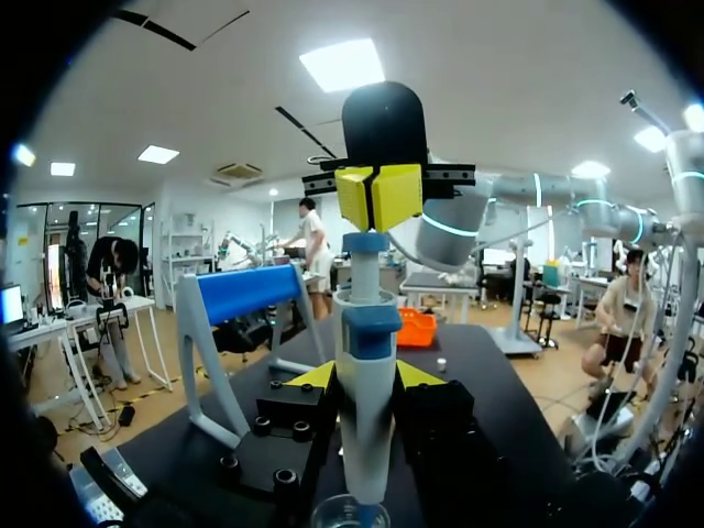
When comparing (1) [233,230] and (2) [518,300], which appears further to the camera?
(1) [233,230]

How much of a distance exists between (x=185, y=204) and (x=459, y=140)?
506.8 centimetres

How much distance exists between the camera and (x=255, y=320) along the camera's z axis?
150.3 cm

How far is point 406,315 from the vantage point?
836 mm

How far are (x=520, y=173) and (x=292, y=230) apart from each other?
572.0cm

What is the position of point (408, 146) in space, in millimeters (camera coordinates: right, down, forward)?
(35, -101, 162)

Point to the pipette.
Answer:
[367, 373]

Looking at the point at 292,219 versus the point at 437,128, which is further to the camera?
the point at 292,219

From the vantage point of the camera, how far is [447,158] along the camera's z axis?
3.44 metres

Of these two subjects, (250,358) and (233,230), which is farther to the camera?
(233,230)

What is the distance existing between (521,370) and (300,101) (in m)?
3.47

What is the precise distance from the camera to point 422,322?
811 mm

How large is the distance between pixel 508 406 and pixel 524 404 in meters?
0.04

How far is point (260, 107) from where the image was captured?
1.83 m

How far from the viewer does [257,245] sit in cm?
316.2

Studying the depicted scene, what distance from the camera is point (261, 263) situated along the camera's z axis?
2895 mm

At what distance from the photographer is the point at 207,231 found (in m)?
4.18

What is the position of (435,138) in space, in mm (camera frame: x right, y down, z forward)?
(993, -1920, 2751)
